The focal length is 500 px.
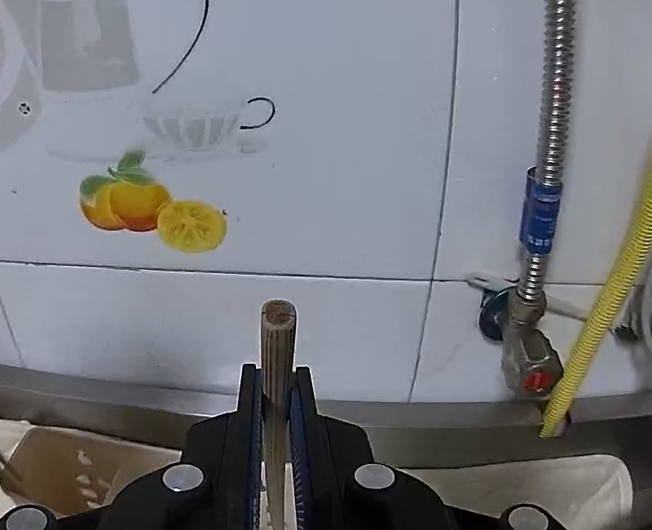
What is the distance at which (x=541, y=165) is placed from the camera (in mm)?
248

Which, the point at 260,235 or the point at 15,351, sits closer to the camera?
the point at 260,235

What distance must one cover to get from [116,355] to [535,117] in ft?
1.13

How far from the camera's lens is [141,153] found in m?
0.28

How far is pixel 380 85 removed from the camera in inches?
10.36

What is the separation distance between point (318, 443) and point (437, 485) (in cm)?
33.1

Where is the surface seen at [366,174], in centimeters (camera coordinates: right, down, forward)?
(2.4, -5.3, 29.0)

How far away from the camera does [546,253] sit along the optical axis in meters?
0.27

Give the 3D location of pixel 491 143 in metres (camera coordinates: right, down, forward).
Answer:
(0.098, -0.070, 0.277)

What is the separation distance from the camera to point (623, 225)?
29.6 cm

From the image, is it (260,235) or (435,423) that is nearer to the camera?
(260,235)

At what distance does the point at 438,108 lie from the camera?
0.882 feet

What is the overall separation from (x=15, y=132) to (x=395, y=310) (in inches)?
11.13

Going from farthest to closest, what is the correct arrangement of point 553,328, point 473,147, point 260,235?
point 553,328
point 260,235
point 473,147

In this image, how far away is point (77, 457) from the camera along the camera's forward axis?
0.979ft

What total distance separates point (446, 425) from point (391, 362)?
6.9cm

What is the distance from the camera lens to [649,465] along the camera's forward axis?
1.275 feet

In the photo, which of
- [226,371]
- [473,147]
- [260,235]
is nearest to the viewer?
[473,147]

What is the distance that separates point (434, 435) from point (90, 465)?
0.834 feet

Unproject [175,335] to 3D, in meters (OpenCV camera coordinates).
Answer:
(-0.110, 0.052, 0.355)

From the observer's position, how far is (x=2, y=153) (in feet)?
0.93

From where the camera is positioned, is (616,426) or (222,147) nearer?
(222,147)

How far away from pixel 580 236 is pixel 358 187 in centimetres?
15.4
